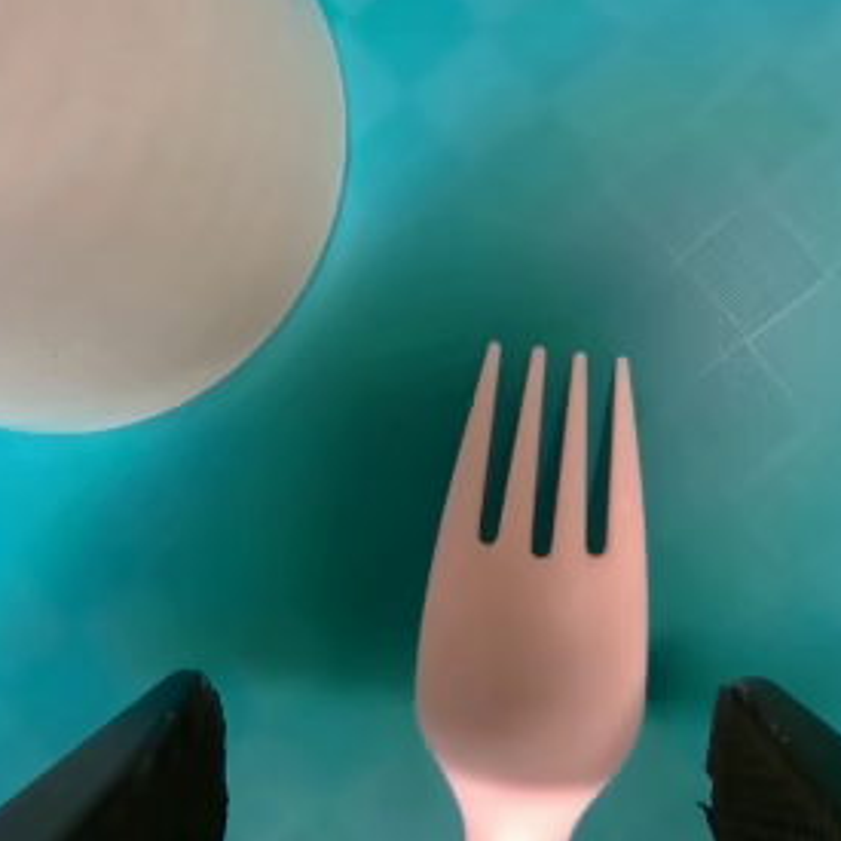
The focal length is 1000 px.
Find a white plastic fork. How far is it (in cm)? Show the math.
Location: (539, 619)
Endpoints: (423, 629), (646, 644)
Span in pixels = √((646 - 423)² + (644 - 629)²) = 224 px
Physical span ≈ 2.5 cm
Depth = focal length × physical span / span in pixels = 1000 × 2.5 / 224 = 11.2 cm
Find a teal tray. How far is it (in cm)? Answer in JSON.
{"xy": [836, 96], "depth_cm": 12.0}
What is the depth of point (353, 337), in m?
0.12
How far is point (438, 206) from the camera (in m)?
0.12
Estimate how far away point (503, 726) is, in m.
0.10
